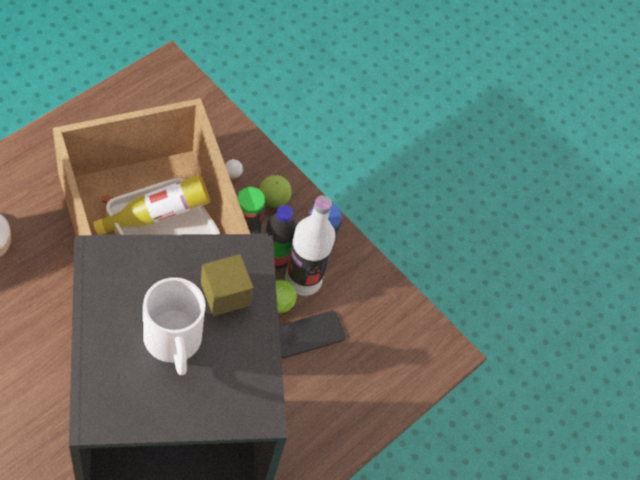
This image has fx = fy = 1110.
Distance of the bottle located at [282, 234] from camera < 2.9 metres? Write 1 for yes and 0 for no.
1
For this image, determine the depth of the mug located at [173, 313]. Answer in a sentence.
The distance between the lens and the mug located at [173, 313] is 1.49 metres.
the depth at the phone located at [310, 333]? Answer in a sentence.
The scene depth at the phone located at [310, 333] is 2.21 metres.
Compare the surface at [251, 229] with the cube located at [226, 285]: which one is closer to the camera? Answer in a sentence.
In this photo, of the surface at [251, 229] and the cube located at [226, 285], the one closer to the camera is the cube located at [226, 285].
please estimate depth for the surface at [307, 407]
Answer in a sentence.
The surface at [307, 407] has a depth from the camera of 2.14 metres.
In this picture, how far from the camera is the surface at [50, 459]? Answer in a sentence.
From where the picture was taken, the surface at [50, 459] is about 2.03 metres away.
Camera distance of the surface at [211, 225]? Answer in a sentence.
The surface at [211, 225] has a depth from the camera of 2.26 metres.
